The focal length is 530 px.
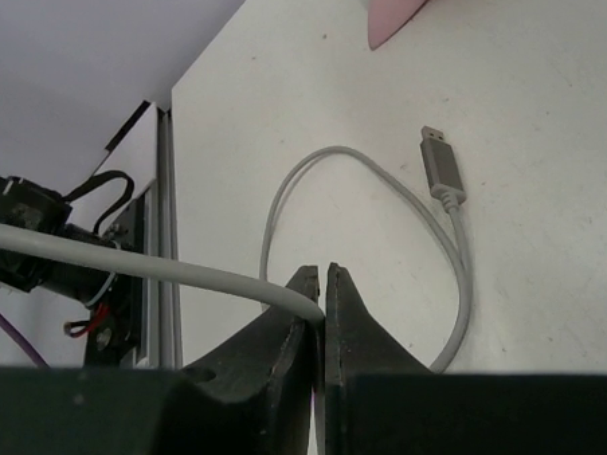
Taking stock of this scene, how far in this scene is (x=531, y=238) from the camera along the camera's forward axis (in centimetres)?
21.2

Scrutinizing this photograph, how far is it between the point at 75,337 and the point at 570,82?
461mm

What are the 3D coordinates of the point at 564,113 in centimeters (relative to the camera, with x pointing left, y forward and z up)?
(-11.8, 22.7, 5.1)

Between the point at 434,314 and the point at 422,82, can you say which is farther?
the point at 422,82

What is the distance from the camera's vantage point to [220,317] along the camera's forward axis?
36.3 centimetres

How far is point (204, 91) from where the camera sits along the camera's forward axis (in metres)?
0.601

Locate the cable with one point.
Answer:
[118,261]

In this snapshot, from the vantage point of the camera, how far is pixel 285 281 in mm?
326

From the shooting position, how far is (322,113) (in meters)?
0.386

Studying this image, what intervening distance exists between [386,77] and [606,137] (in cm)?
16.8

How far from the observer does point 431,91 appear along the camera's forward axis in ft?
0.996

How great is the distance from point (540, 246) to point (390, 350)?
0.147 metres

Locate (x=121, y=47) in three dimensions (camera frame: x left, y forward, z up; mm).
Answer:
(233, 691, 231)

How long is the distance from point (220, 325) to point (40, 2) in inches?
19.92

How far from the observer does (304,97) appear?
1.373ft

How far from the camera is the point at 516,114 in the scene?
0.811ft

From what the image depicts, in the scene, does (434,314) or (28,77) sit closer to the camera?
(434,314)

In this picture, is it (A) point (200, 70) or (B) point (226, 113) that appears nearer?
(B) point (226, 113)
